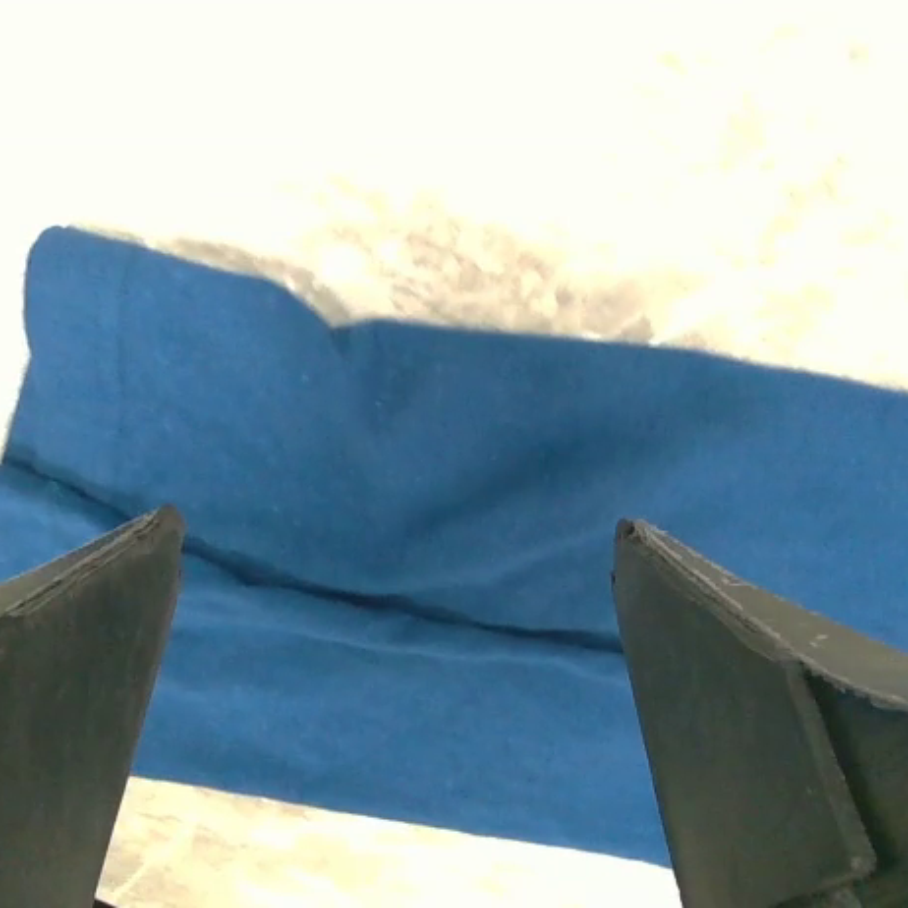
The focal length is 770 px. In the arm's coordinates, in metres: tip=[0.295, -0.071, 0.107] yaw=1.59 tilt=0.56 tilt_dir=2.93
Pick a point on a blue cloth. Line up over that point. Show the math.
Blue cloth: at (486, 476)
Spot straight below the gripper: (366, 396)
Gap right in the image: about 0.037 m
Gap up in the image: about -0.028 m
Image right, in the arm's axes = (cos(yaw), sin(yaw)) = (cos(1.59), sin(1.59)) = (-0.019, 1.000)
Image up, in the arm's axes = (-sin(yaw), cos(yaw)) = (-1.000, -0.019)
Move = gap right * image right + gap up * image up = 0.037 * (-0.019, 1.000) + (-0.028) * (-1.000, -0.019) = (0.027, 0.038) m
New position = tip + move = (0.295, -0.071) + (0.027, 0.038) = (0.322, -0.033) m
Length of the move = sqrt(0.027^2 + 0.038^2) = 0.047 m
Already lined up (within 0.02 m)? 0.047 >= 0.02, so no
